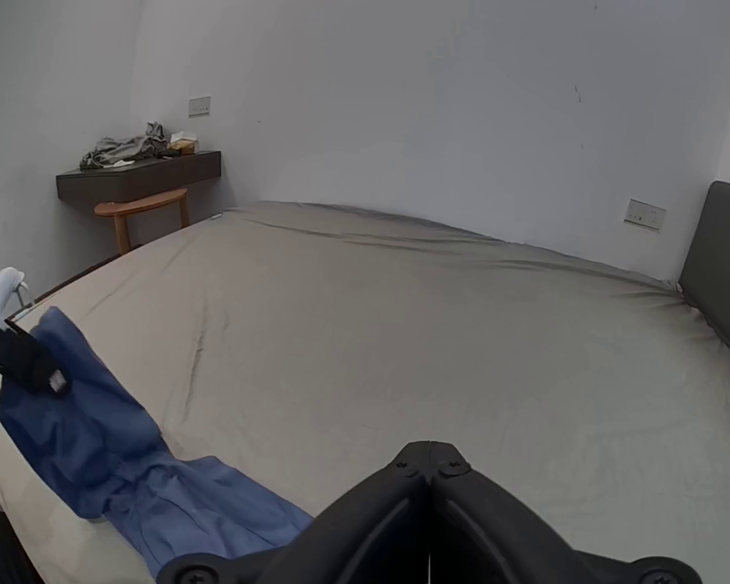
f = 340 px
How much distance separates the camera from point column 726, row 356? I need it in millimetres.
558 mm
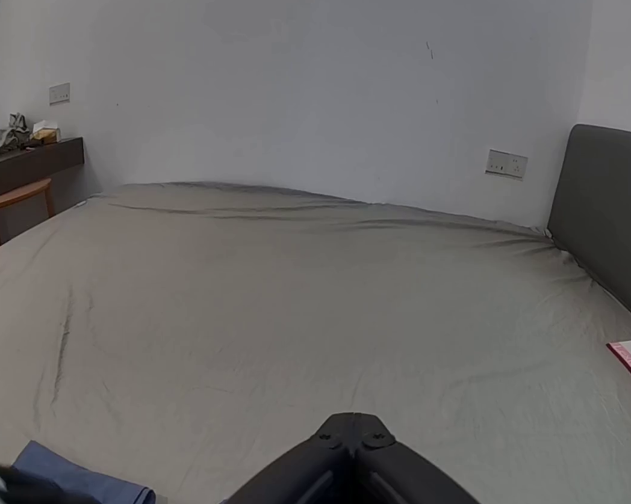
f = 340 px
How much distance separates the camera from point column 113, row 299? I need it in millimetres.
653 mm
